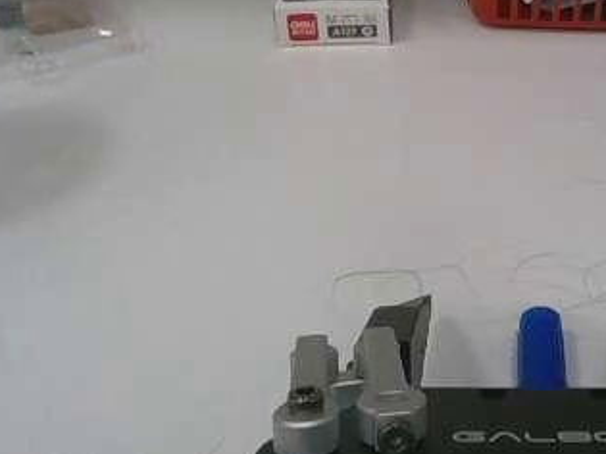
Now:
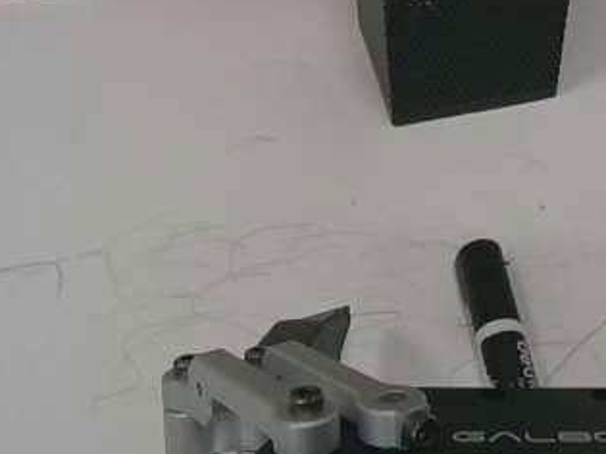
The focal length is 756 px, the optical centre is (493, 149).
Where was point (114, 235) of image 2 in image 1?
[463, 253]
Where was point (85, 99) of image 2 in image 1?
[408, 133]
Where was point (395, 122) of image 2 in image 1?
out of view
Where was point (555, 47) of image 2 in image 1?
out of view
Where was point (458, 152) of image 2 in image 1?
out of view
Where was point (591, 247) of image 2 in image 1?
out of view
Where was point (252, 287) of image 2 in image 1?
out of view
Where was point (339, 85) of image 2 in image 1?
out of view
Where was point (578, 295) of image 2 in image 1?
out of view
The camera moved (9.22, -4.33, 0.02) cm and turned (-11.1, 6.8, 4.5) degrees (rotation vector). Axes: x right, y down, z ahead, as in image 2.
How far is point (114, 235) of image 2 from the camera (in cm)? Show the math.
Match in image 1: (463, 253)
Lens distortion: small
With the camera's turn undone = (463, 253) rotated by (11.1, -6.8, -4.5) degrees = (375, 112)
Parallax in x = 375 - 114 = 261 px
Pixels from centre = 375 - 493 = -118 px
Depth = (focal length × move right - pixels from centre × move ahead) / parallax = (756 × 9.22 - (-118) × 0.02) / 261 = (6970.32 - (-2.36)) / 261 = 6972.68 / 261 = 26.7 cm
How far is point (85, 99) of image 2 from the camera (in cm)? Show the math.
Match in image 1: (408, 133)
Lens distortion: small
With the camera's turn undone = (408, 133) rotated by (11.1, -6.8, -4.5) degrees = (305, -7)
Parallax in x = 305 - 85 = 220 px
Pixels from centre = 305 - 493 = -188 px
Depth = (focal length × move right - pixels from centre × move ahead) / parallax = (756 × 9.22 - (-188) × 0.02) / 220 = (6970.32 - (-3.76)) / 220 = 6974.08 / 220 = 31.7 cm
